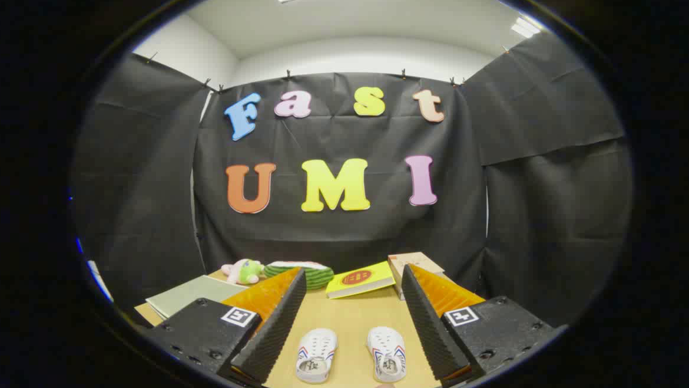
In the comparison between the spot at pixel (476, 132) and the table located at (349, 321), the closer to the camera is the table located at (349, 321).
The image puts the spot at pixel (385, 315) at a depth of 49.4 cm.
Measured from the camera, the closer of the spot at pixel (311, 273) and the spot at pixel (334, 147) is the spot at pixel (311, 273).
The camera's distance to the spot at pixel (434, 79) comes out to 95.0 cm.
